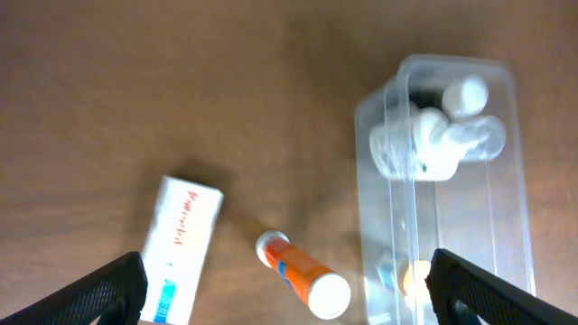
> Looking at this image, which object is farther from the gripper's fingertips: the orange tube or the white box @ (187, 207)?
the white box
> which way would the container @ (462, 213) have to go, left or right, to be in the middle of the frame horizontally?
left
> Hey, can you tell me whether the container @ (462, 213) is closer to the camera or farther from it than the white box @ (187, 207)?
farther
